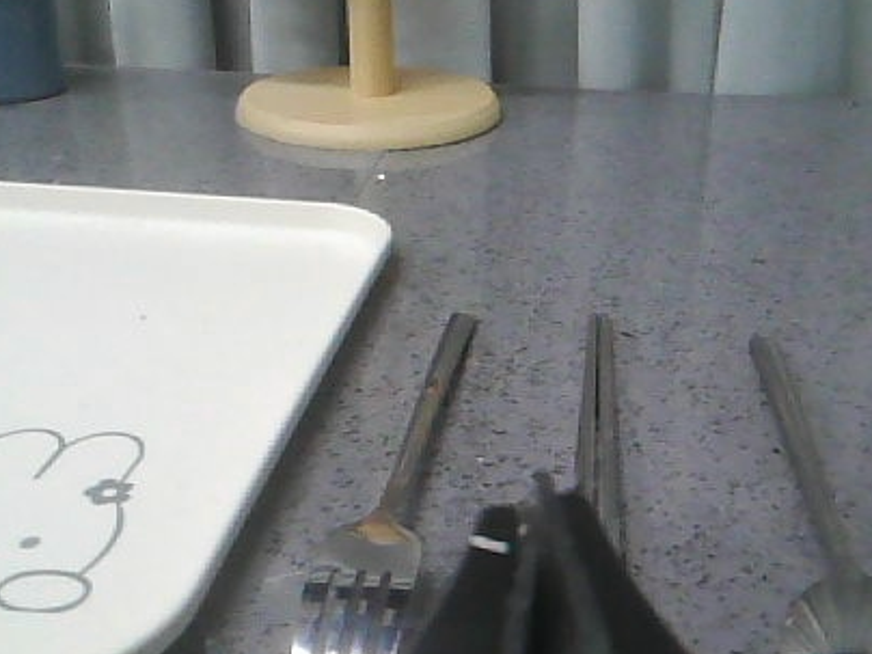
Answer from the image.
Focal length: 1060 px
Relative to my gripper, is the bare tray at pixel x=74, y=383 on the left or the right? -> Pretty sure it's left.
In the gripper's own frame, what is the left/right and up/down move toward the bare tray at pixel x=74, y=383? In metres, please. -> Shift 0.140 metres to the left and 0.069 metres down.
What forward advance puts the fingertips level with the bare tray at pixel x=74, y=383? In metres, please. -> Looks like 0.197 metres.
